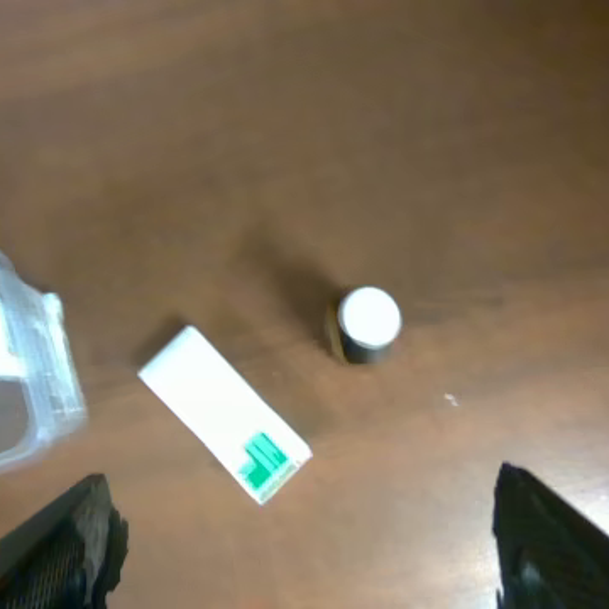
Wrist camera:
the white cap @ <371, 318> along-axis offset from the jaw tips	21.1 cm
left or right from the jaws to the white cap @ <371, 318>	Right
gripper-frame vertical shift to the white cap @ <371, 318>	6.8 cm down
